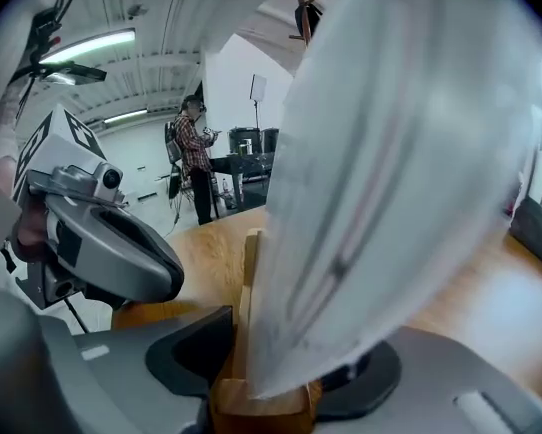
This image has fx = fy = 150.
Judging from the image, how far is pixel (x=236, y=157) from pixel (x=238, y=189) (feet)? No need to be exact.
=> The estimated distance from pixel (x=238, y=189) to pixel (x=236, y=157) is 1 foot.
I want to know how far pixel (x=153, y=310) is from pixel (x=256, y=115). [feet] No need to be exact.
=> A straight line from pixel (x=153, y=310) to pixel (x=256, y=115) would be 11 feet long.
Camera-to-pixel (x=238, y=189) range (feet)? No need to be exact.
=> The distance between the lens and pixel (x=238, y=189) is 4 feet.
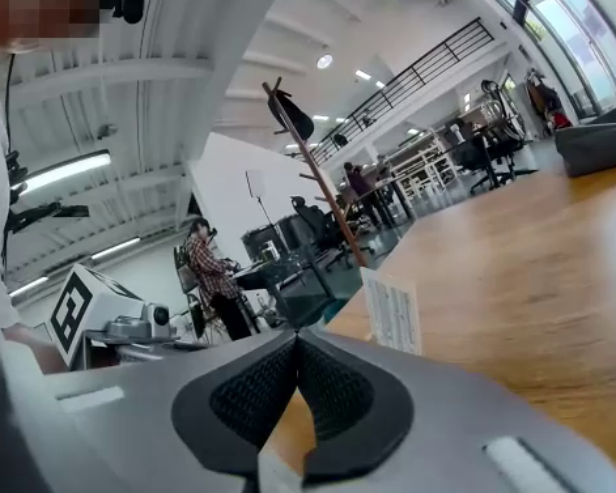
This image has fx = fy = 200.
Judging from the image, how far is the card stand seen at (x=391, y=311) from pixel (x=186, y=111) (feet)? No need to be exact.
=> The estimated distance from pixel (x=186, y=111) to the card stand seen at (x=391, y=311) is 9 feet.
I want to know how far pixel (x=479, y=191) is from pixel (x=417, y=283). [feet] No need to be exact.
=> A straight line from pixel (x=479, y=191) to pixel (x=417, y=283) would be 10 feet long.
Camera-to-pixel (x=479, y=191) range (feet)? No need to be exact.
=> The distance between the lens and pixel (x=479, y=191) is 7 feet.
